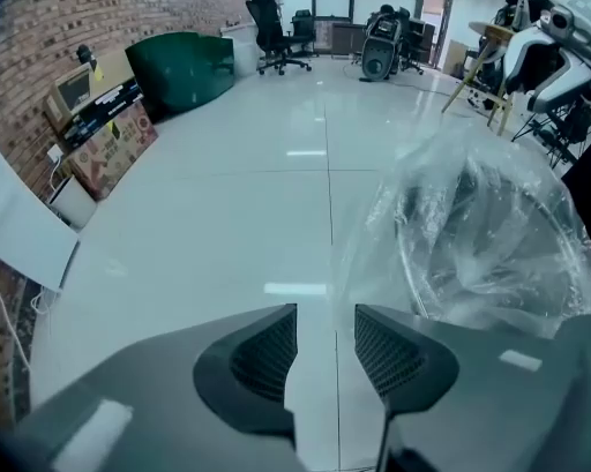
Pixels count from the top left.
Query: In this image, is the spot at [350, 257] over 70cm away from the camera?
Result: No.
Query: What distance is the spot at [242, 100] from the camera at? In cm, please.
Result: Depth: 115.5cm.
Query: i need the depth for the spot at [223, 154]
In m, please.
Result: I'd say 0.729m.
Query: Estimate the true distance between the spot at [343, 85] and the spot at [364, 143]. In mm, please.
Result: Around 1095mm, point to point.
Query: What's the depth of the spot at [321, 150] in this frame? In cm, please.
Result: Estimated at 65.8cm.
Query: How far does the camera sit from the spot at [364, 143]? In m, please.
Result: About 0.662m from the camera.
